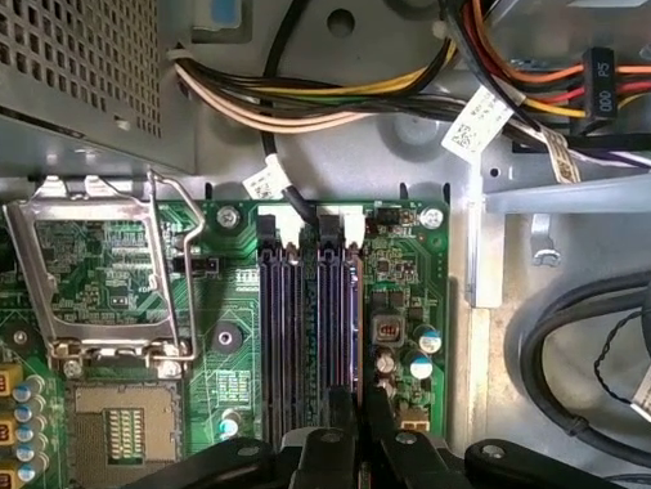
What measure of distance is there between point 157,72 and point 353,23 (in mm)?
78

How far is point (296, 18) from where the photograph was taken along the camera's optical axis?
0.187 metres

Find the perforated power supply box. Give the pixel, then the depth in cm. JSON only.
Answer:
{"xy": [27, 39], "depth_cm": 8.0}

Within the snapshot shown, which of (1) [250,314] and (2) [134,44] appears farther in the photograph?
(1) [250,314]

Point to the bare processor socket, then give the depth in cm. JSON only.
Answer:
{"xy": [122, 431], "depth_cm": 18.5}

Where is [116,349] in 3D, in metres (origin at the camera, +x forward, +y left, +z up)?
(0.176, 0.074, -0.037)

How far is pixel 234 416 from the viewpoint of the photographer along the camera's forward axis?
0.605ft

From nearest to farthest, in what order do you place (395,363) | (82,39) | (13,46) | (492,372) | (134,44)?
(13,46) → (82,39) → (134,44) → (395,363) → (492,372)

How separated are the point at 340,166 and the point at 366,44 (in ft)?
0.148

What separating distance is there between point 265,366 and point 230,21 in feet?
0.407

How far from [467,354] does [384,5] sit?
13.5 cm

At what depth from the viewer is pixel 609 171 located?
186 mm

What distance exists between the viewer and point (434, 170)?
0.192 meters

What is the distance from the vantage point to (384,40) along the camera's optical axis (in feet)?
0.617

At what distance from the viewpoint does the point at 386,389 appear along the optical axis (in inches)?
6.96

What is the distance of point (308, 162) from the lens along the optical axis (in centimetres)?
18.9

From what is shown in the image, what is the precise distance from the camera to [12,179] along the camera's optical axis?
0.604 ft

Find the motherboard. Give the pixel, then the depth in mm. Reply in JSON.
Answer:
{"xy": [405, 272], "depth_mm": 183}

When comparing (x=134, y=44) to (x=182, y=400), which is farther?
(x=182, y=400)

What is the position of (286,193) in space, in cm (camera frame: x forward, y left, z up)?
(17.6, 1.4, 1.7)
